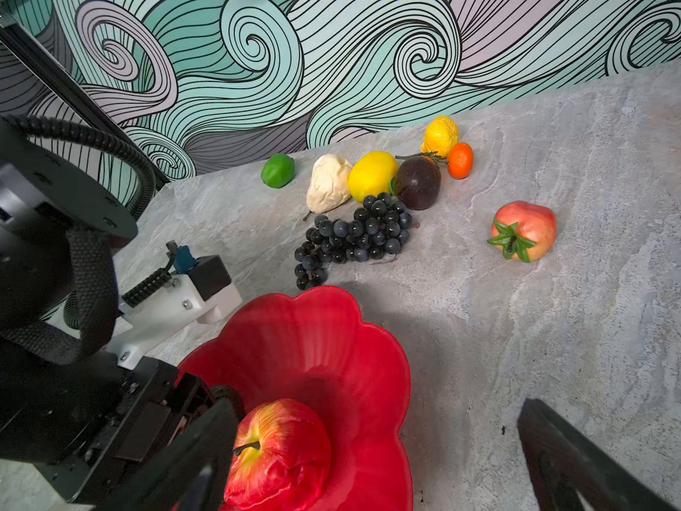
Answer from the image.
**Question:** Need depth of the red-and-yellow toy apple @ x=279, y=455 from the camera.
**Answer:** 8.0 inches.

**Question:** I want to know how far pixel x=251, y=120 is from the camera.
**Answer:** 25.6 inches.

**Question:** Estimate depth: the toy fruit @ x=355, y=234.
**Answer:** 13.1 inches.

